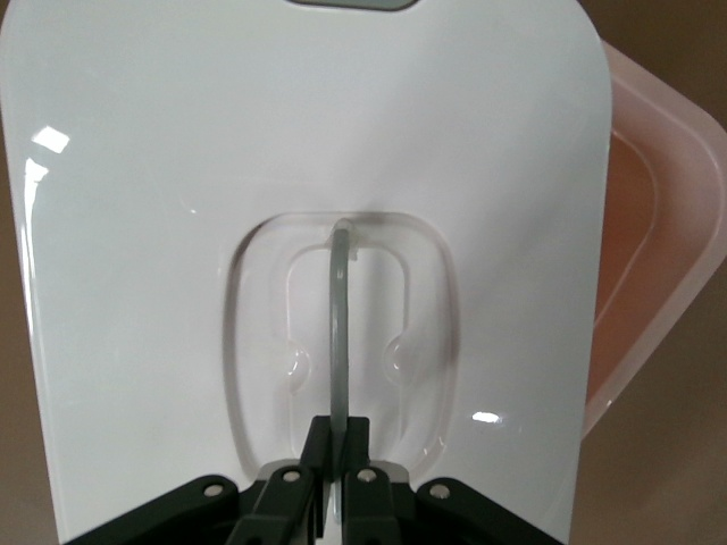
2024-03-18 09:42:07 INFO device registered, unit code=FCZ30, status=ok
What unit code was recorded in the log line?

The recorded unit code is FCZ30.

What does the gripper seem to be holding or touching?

It appears to be gripping a thin, upright grey or translucent handle-like piece.

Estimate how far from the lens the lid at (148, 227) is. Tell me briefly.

From the viewpoint of this photo, the lid at (148, 227) is 16 centimeters away.

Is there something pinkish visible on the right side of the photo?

Yes, a pinkish, tray-like container shows on the right.

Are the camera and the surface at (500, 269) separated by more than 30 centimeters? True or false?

False.

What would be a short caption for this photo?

Black gripper at the handle of a glossy white lid

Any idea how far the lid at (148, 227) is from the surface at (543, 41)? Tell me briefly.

As the crow flies, the lid at (148, 227) to the surface at (543, 41) is 16 centimeters.

